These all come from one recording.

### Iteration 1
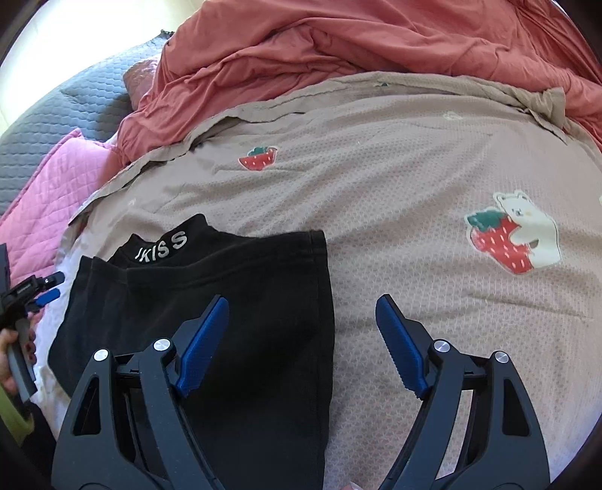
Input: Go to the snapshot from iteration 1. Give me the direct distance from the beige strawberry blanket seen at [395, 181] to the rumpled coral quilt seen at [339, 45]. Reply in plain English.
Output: I get 32.9 cm.

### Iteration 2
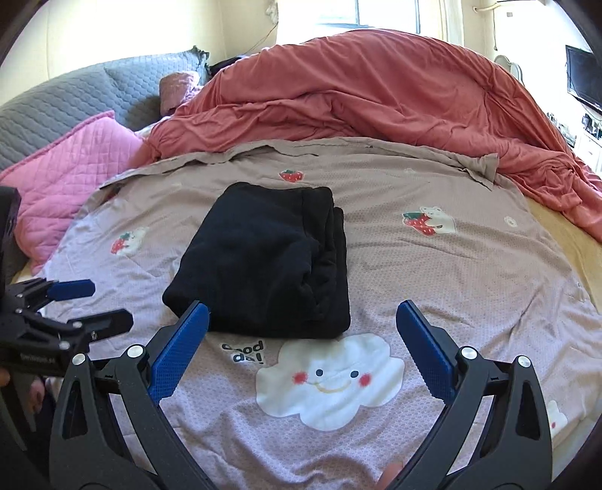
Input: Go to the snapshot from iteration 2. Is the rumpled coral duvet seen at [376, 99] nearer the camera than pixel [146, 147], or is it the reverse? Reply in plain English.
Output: The rumpled coral duvet seen at [376, 99], by the look of it.
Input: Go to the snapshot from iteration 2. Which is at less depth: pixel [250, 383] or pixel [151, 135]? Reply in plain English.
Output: Looks like pixel [250, 383].
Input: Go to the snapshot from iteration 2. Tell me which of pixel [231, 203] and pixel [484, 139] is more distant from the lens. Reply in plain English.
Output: I'd go with pixel [484, 139].
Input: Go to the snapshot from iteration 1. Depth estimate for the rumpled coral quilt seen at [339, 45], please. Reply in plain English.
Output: The rumpled coral quilt seen at [339, 45] sits about 31.6 cm away.
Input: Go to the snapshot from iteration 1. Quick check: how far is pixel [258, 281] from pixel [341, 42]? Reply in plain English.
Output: ~43.3 cm
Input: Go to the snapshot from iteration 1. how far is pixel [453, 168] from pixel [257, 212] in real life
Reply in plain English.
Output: 20.9 cm or so.
